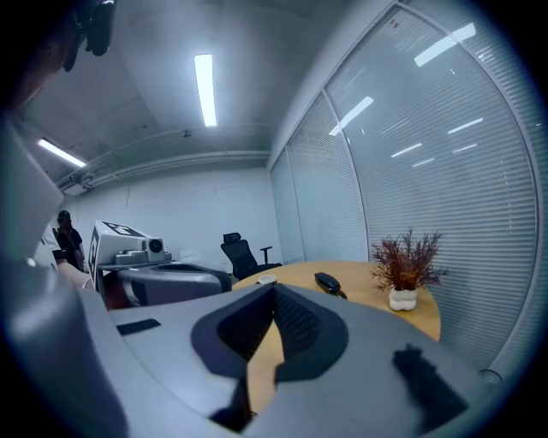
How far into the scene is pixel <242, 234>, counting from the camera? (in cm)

It's 285.2cm away.

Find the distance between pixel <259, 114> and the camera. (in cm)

Its depth is about 220.6cm.

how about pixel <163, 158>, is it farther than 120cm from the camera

Yep.

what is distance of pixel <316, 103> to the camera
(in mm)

Somewhere near 1116mm.

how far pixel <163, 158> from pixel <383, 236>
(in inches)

It's about 148.7in.

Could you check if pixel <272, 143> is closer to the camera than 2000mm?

Nope.

